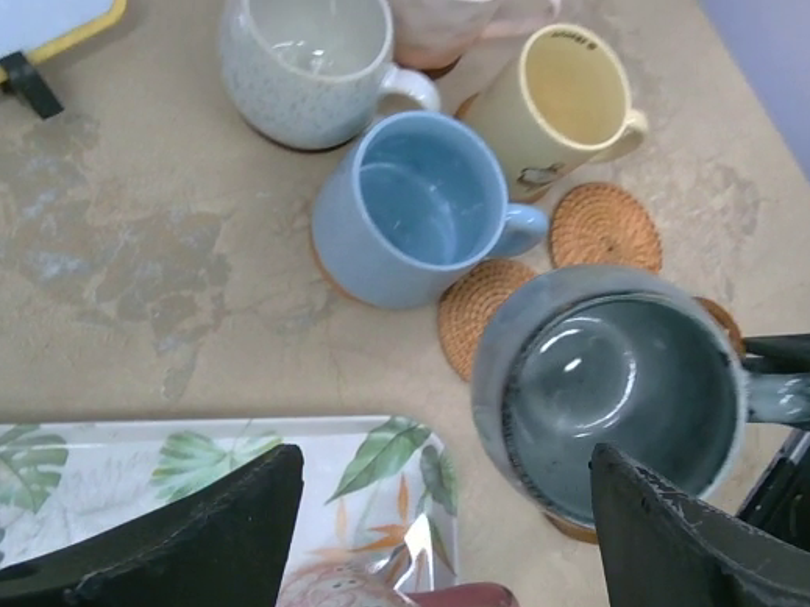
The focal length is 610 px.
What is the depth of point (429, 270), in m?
0.328
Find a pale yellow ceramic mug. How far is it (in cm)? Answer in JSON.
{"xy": [573, 83], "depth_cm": 41.2}
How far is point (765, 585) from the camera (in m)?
0.064
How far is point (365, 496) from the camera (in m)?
0.387
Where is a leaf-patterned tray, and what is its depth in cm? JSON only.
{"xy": [53, 486], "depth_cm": 31.6}
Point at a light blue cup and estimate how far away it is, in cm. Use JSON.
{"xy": [414, 208], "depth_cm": 41.3}
